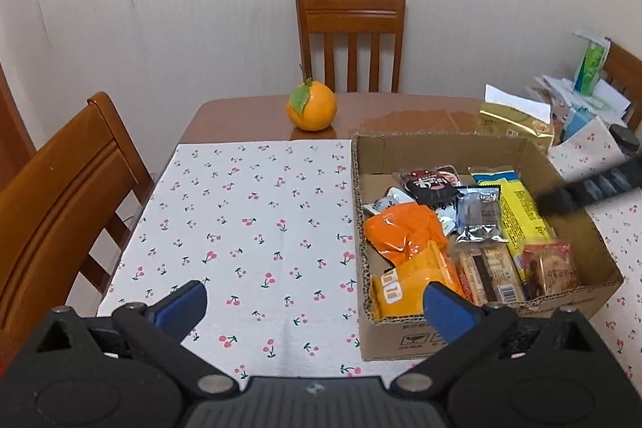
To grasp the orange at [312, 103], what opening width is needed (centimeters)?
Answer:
7.5 cm
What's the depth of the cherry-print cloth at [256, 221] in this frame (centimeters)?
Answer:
39.1 cm
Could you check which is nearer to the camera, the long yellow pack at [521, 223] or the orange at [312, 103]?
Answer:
the long yellow pack
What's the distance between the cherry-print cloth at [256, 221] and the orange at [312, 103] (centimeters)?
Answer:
21.1 cm
